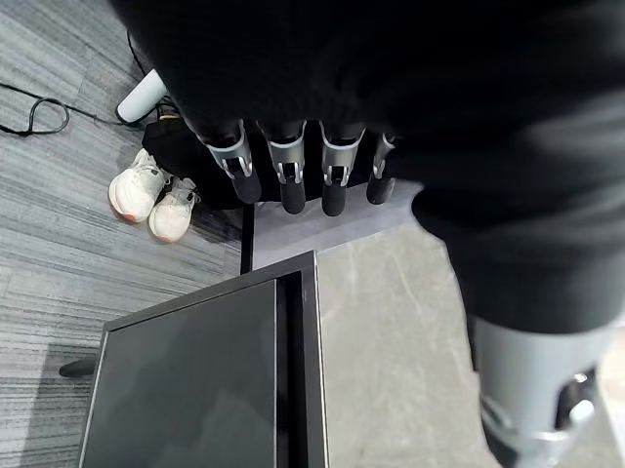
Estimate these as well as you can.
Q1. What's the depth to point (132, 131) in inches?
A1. 30.5 inches

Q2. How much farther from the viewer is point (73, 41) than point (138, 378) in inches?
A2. 12.7 inches

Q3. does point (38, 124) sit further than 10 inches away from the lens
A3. yes

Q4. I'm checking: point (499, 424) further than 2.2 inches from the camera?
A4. yes

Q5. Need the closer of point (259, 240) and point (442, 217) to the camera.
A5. point (442, 217)

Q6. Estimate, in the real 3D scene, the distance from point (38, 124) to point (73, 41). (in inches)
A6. 9.8 inches

